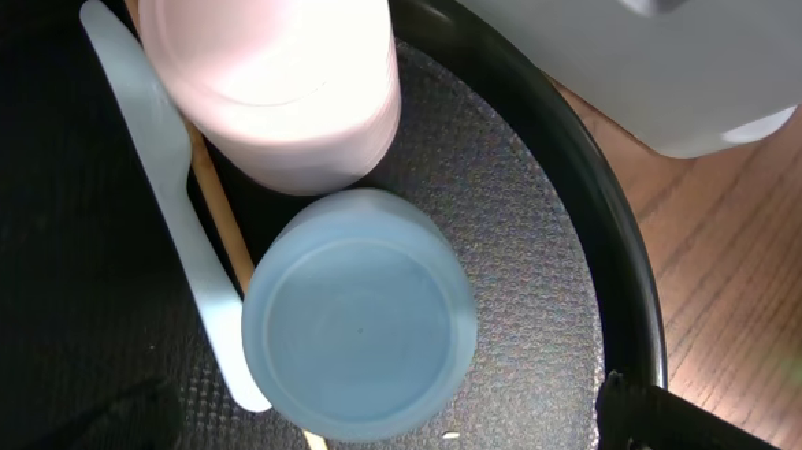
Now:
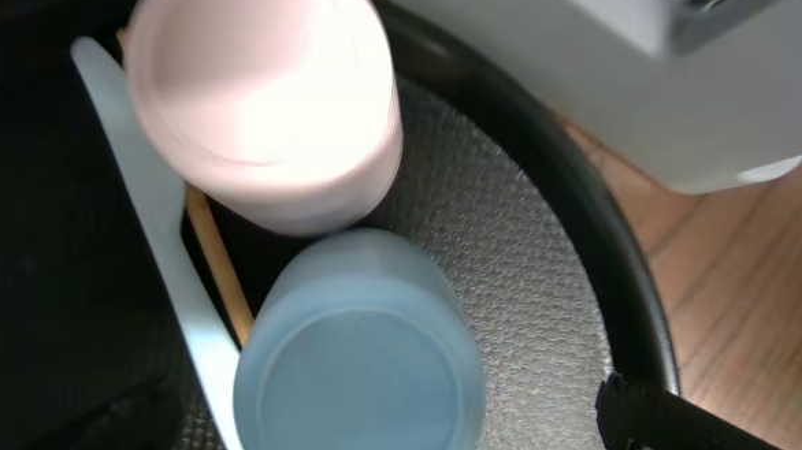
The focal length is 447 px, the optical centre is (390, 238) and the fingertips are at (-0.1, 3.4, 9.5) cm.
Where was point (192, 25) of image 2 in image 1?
out of view
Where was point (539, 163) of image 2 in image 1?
[533, 126]
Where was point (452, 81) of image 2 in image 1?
[450, 44]
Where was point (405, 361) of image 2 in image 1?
[402, 293]
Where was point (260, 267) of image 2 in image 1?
[264, 228]
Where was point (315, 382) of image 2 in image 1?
[317, 311]
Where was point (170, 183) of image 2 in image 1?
[176, 140]
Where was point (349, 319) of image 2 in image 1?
[350, 251]
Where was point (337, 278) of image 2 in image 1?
[338, 216]
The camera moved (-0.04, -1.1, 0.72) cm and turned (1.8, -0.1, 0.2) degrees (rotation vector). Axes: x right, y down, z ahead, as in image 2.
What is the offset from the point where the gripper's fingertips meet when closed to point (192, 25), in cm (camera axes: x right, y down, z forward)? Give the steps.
Same point in image 1: out of view, so can't triangulate
Estimated depth: about 9.1 cm
Right of the camera = (x - centre x) * depth / focal length = (192 - 390) * 9.1 / 447 = -4.0 cm
Down from the camera = (y - centre y) * depth / focal length = (25 - 238) * 9.1 / 447 = -4.3 cm
From the fingertips = (right, down, depth) - fingertips = (-4.0, -4.3, 9.1) - (-0.1, 3.4, 9.5) = (-3.9, -7.7, -0.4) cm
Between the fingers? no
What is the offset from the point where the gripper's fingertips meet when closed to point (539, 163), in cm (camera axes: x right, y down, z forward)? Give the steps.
Same point in image 1: (533, 126)
Lens distortion: small
Corrected for the turn = (533, 126) rotated by (-1.8, 0.1, -0.2) degrees = (532, 140)
Disparity in y = 140 - 163 = -23 px
Pixels from centre = 140 - 238 = -98 px
Depth = (focal length * move down - pixels from centre * move ahead) / disparity = (447 * (-1.1) - (-98) * 0.72) / (-23) = (-491.7 - (-70.56)) / (-23) = -421.14 / (-23) = 18.3 cm
Right of the camera = (x - centre x) * depth / focal length = (539 - 390) * 18.3 / 447 = 6.1 cm
Down from the camera = (y - centre y) * depth / focal length = (163 - 238) * 18.3 / 447 = -3.1 cm
From the fingertips = (right, down, depth) - fingertips = (6.1, -3.1, 18.3) - (-0.1, 3.4, 9.5) = (6.2, -6.5, 8.8) cm
Between the fingers? no
